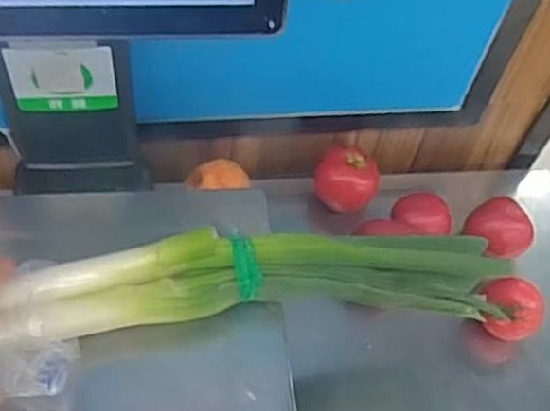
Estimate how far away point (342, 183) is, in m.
0.753
